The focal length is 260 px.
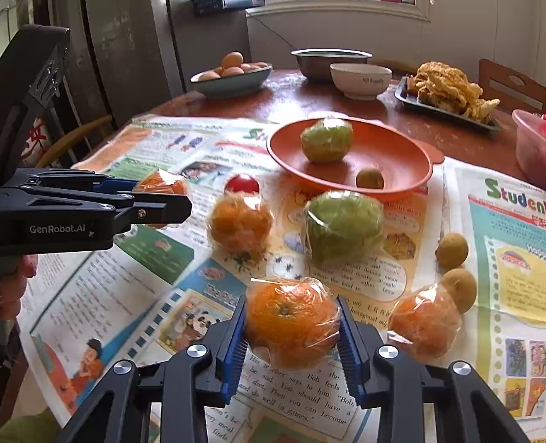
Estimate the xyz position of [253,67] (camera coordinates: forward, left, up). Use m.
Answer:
(0.465, 0.045, 0.325)

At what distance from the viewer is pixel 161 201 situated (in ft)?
0.470

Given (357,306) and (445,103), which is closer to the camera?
(357,306)

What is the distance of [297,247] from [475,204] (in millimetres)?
173

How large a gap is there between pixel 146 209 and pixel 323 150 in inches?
6.11

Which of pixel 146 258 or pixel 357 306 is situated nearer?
pixel 357 306

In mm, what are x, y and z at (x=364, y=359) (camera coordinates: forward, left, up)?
(70, -29, -44)

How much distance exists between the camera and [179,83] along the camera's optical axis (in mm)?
815

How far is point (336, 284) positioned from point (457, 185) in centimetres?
16.9

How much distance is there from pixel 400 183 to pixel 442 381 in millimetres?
177

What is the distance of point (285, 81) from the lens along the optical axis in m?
0.542

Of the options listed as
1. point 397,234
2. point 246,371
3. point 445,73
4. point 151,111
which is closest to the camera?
point 246,371

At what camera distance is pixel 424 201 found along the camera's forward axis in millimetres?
190

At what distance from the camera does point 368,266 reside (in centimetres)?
15.3

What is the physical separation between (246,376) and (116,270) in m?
0.135

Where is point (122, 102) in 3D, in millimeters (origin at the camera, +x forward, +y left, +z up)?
(920, 690, 549)

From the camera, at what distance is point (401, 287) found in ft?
0.448

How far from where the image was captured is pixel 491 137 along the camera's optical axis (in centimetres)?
29.4

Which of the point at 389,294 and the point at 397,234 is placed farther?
the point at 397,234

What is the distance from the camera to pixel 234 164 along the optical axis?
0.257m

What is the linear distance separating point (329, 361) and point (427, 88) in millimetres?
506

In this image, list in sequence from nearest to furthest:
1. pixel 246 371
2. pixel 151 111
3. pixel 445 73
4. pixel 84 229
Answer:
pixel 84 229
pixel 246 371
pixel 445 73
pixel 151 111

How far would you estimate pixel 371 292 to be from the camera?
13.7cm
